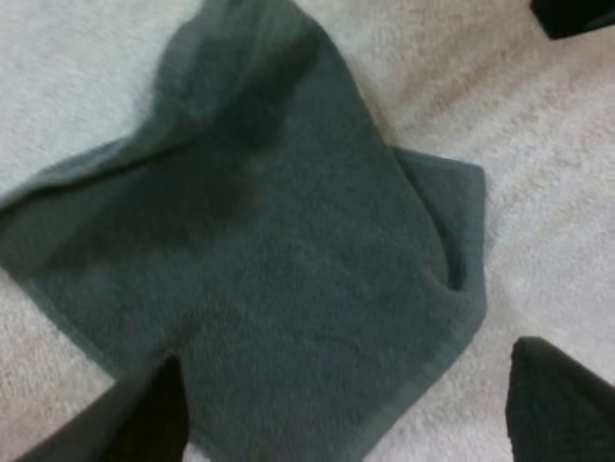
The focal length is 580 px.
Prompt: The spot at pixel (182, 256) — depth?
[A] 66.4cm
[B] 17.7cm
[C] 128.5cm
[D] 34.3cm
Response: D

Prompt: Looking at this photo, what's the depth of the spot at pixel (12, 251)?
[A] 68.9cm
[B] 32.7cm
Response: B

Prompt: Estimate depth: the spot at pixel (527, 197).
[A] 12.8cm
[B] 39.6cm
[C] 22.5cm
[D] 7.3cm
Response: B

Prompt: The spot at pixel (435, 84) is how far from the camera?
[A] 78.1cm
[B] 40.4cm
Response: B

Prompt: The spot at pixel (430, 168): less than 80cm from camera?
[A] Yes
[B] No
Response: A

